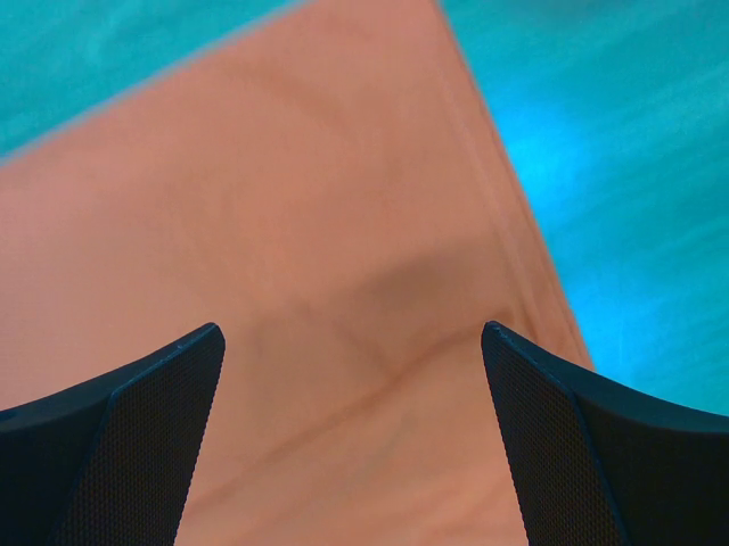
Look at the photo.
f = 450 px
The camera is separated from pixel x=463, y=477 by 23.8 centimeters.
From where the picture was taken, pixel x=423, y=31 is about 22.4 centimeters away.
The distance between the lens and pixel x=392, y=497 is 24.4 centimeters.
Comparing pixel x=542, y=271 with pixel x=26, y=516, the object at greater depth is pixel x=542, y=271.
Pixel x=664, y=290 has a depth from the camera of 21.7 centimeters.
